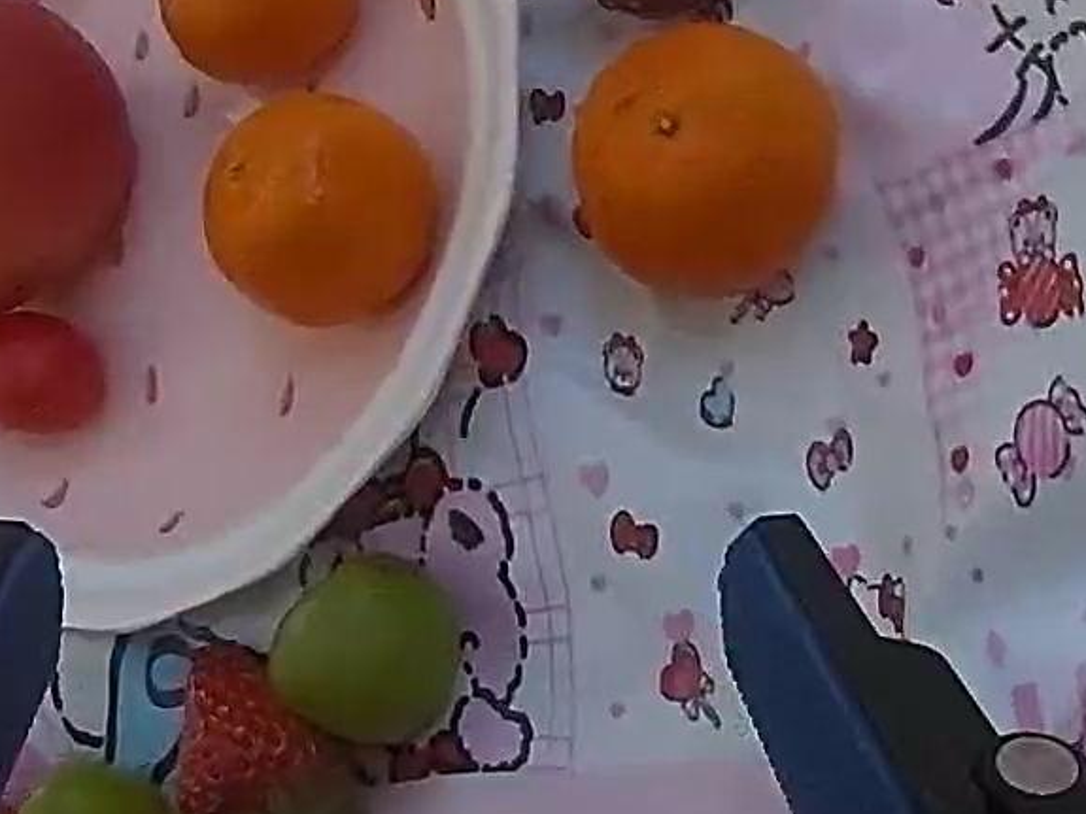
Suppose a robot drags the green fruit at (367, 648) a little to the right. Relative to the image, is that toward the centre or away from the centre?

toward the centre

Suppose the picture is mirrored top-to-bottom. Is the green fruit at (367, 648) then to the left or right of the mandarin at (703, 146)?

left

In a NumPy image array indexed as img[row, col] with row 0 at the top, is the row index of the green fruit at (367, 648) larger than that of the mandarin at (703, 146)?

yes

